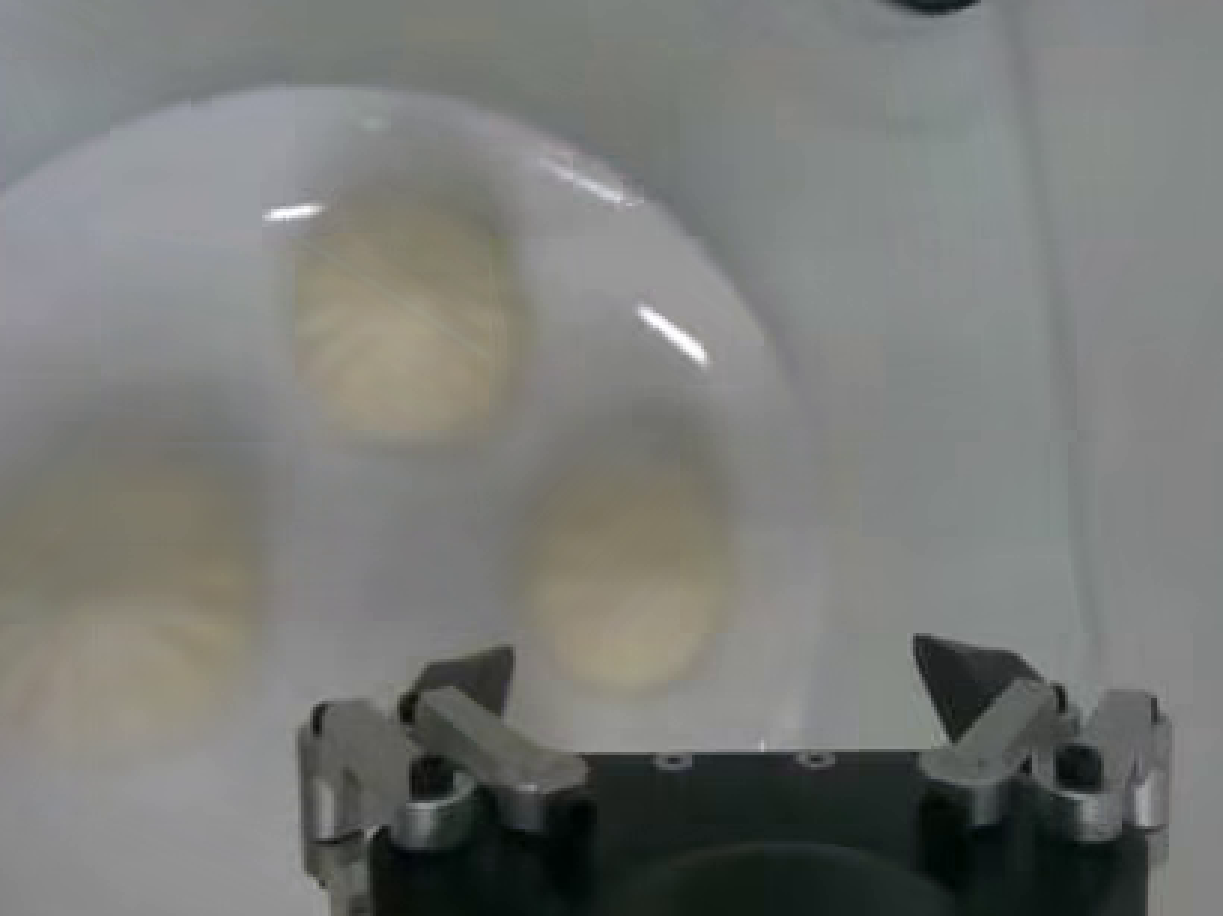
* **the baozi physical width:** 0.076 m
